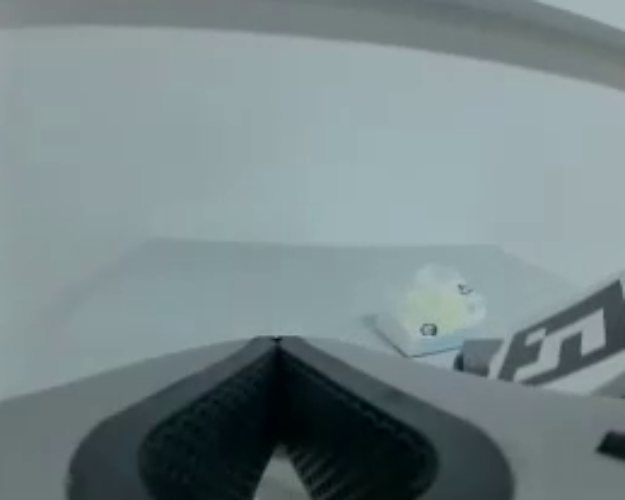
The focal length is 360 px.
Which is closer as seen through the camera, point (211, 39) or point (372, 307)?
point (372, 307)

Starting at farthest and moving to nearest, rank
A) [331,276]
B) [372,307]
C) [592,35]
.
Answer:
[592,35] → [331,276] → [372,307]

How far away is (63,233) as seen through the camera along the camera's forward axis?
91.9 cm

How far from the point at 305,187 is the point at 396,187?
0.277m

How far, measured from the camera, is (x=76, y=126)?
2.764 ft

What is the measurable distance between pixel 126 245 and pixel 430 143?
945 millimetres

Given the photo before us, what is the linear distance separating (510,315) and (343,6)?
89.2cm

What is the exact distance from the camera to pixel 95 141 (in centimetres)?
86.6

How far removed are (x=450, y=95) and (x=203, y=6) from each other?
77.9 centimetres

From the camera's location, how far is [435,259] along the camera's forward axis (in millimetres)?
1005

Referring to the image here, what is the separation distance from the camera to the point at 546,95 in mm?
1081

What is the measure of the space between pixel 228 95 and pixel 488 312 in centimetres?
81.6

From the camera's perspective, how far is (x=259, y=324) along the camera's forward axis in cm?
61.0

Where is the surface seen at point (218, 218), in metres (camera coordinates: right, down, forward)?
(-0.263, -0.083, 0.995)

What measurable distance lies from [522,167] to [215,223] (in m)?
1.009

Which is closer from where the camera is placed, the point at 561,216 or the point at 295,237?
the point at 295,237

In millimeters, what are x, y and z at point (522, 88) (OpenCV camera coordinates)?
(717, -504, 1056)

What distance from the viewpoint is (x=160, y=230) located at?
97.5 centimetres

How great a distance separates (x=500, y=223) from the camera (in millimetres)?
1173

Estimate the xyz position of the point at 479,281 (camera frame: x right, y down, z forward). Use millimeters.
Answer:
(399, 85, 864)

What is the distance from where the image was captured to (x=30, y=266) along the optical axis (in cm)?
92.4

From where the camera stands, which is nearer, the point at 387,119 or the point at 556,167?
the point at 387,119

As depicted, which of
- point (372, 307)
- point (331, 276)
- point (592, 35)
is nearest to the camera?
point (372, 307)
